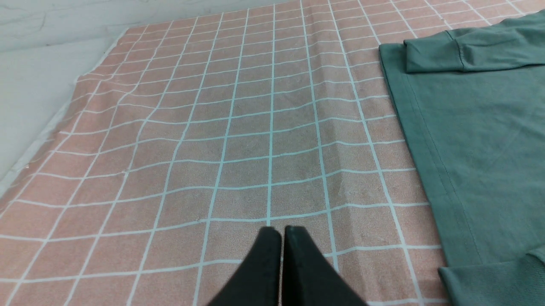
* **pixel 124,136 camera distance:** 43 cm
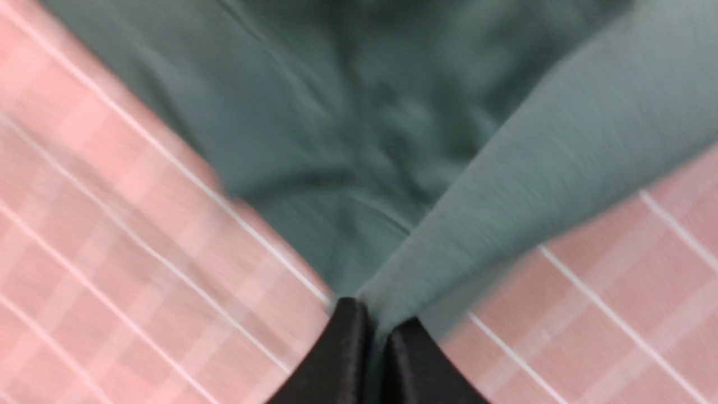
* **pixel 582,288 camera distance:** 24 cm
